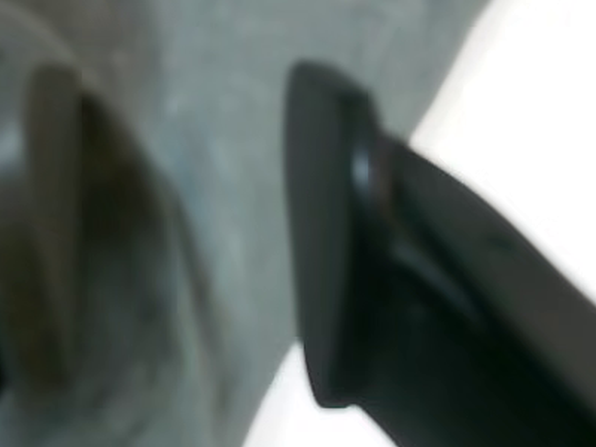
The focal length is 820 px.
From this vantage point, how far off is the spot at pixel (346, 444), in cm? Roughly 15.9 centimetres.
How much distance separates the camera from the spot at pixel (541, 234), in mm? It's 168 millimetres away.
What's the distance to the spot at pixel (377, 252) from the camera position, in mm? About 85 millimetres from the camera.
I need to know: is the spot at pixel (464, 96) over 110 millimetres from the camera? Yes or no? yes
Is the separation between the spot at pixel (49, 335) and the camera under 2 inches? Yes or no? no
